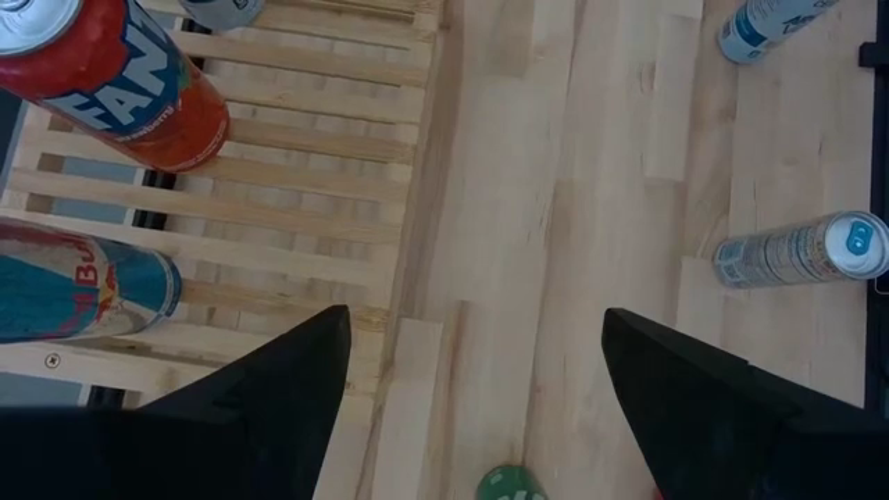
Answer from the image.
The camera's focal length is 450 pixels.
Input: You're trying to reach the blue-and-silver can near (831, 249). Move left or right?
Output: right
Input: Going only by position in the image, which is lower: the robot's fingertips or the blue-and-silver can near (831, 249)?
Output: the robot's fingertips
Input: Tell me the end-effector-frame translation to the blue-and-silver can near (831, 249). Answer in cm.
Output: 27 cm to the right, 5 cm down and 21 cm forward
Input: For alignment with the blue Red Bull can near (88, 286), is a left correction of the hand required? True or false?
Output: true
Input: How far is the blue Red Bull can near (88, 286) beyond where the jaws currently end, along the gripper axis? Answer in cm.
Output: approx. 8 cm
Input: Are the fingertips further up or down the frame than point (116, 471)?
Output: up
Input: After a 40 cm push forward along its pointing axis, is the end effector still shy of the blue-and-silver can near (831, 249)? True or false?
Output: false
